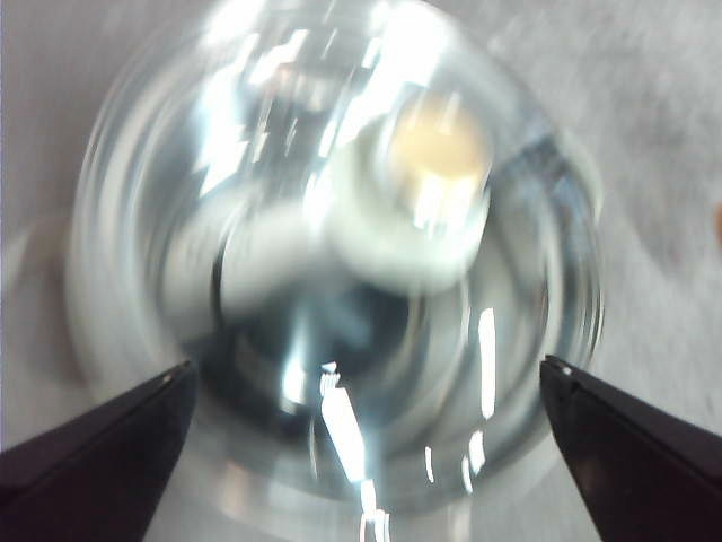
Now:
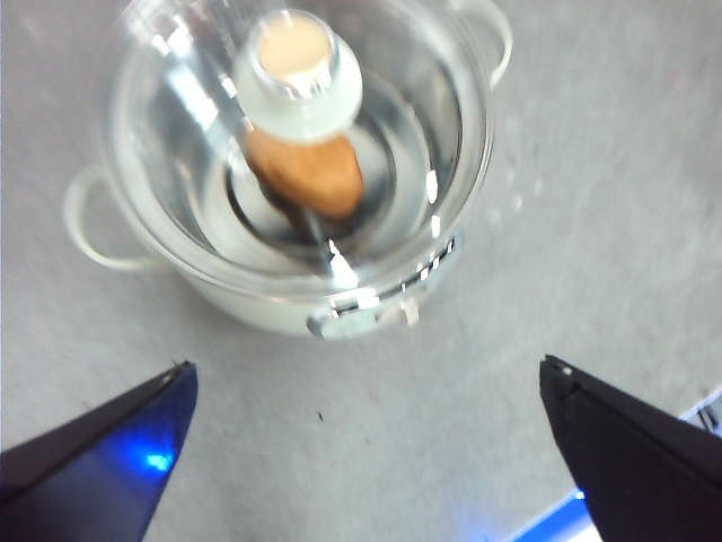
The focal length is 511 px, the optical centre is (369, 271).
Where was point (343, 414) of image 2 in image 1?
out of view
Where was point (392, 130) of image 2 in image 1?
hidden
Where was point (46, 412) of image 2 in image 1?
out of view
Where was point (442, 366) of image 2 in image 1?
out of view
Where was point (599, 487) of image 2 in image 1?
on the gripper
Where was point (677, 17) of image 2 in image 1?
[690, 186]
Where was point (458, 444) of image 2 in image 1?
out of view
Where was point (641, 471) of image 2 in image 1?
on the gripper
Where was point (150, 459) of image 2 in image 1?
on the gripper
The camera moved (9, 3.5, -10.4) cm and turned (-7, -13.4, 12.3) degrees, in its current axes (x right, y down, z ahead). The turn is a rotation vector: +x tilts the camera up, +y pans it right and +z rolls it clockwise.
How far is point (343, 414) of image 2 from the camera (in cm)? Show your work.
Match in image 1: out of view, so can't triangulate
Estimated depth ≈ 42.0 cm
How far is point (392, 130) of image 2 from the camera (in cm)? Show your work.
Match in image 1: hidden, so can't triangulate
Estimated depth ≈ 42.4 cm
